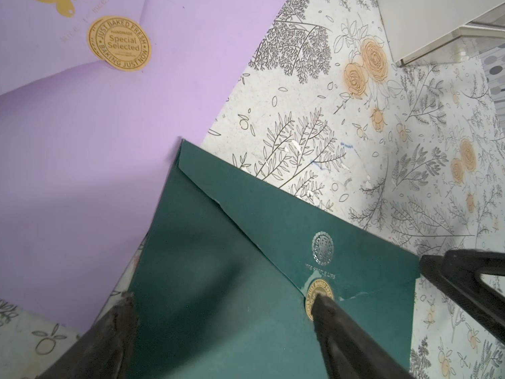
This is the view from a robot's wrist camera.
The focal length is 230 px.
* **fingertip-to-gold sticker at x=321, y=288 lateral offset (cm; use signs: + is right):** 6.5
